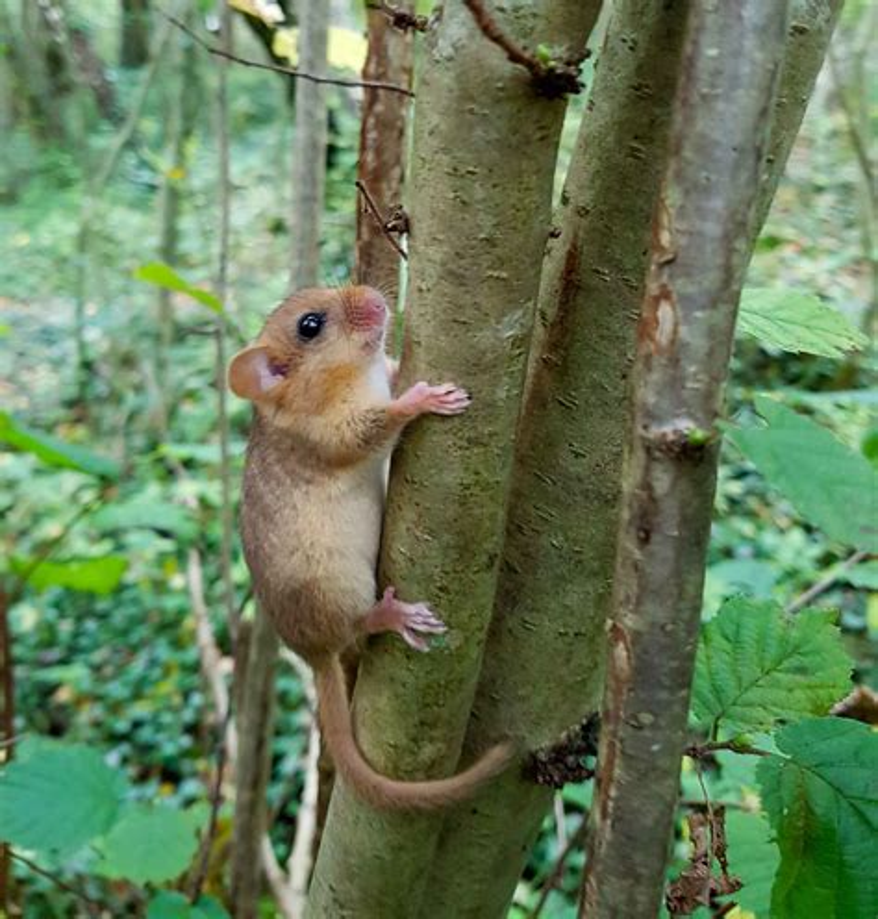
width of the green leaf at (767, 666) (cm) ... 3
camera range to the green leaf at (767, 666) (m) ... 0.30
